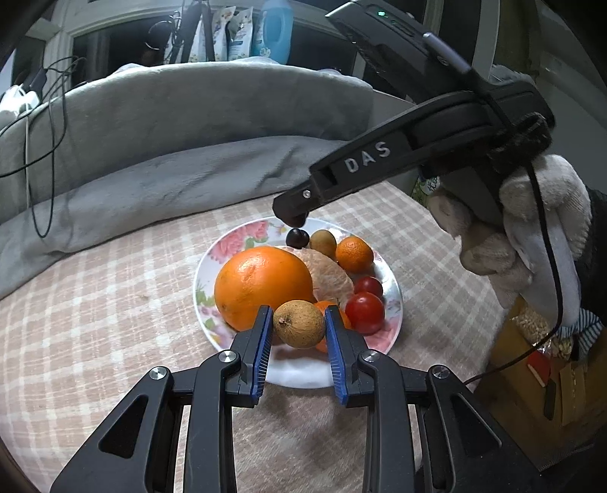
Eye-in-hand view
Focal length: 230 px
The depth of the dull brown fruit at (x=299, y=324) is 12 cm.
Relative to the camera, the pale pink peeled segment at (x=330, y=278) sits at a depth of 20 cm.
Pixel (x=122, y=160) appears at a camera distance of 23 cm.
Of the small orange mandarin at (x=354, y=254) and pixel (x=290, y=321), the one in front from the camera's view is pixel (x=290, y=321).
